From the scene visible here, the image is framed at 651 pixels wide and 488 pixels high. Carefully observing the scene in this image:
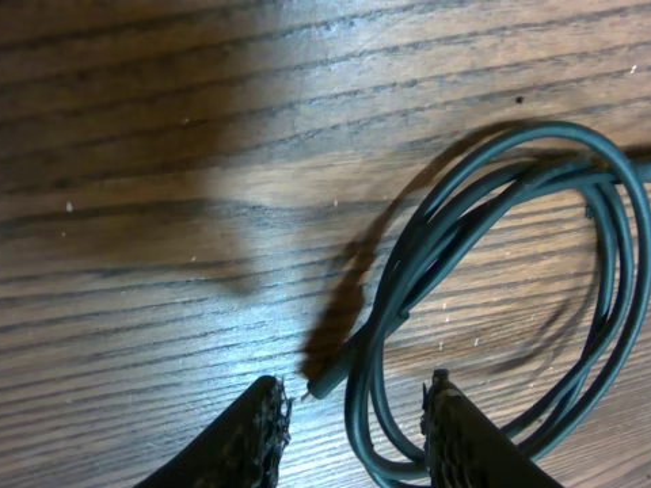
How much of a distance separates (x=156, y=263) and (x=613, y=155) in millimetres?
113

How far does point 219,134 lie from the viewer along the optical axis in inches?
3.60

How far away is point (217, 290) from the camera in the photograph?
10.8cm

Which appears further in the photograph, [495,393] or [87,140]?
[495,393]

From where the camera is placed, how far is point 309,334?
0.120 metres

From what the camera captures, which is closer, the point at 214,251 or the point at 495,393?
the point at 214,251

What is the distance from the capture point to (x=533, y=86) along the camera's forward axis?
10.2cm

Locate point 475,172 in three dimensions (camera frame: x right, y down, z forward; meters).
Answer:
(0.038, -0.018, 0.108)

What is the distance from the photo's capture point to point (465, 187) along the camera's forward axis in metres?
0.109

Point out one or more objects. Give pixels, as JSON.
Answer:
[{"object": "coiled cable", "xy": [610, 258]}]

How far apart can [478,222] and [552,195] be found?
3.3cm

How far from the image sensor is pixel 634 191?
0.361 feet

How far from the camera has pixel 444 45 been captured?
3.67 inches

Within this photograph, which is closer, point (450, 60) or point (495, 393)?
point (450, 60)

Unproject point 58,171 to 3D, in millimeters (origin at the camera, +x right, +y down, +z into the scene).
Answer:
(-51, -14, 88)

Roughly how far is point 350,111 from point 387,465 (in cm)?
8.9

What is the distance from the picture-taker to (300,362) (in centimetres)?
12.4

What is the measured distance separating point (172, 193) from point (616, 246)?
0.415 ft
